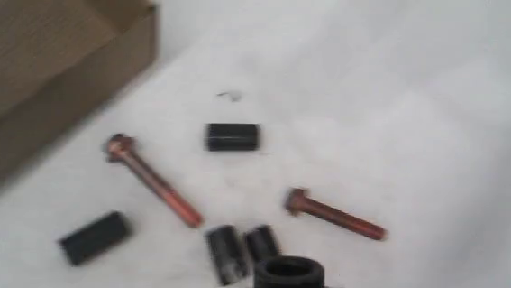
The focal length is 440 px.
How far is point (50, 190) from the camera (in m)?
0.28
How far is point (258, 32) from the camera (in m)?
0.40
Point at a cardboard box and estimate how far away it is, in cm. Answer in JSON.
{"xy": [64, 53], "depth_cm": 30.7}
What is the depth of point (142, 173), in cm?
30.0
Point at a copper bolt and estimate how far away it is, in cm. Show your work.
Pixel: (121, 151)
Opposite edges: (109, 140), (198, 213)
Apparent size = sqrt((198 - 109)^2 + (213 - 140)^2) = 115 px
Physical size ≈ 7.8 cm
Depth = focal length * physical size / apparent size = 440 * 7.8 / 115 = 29.8 cm
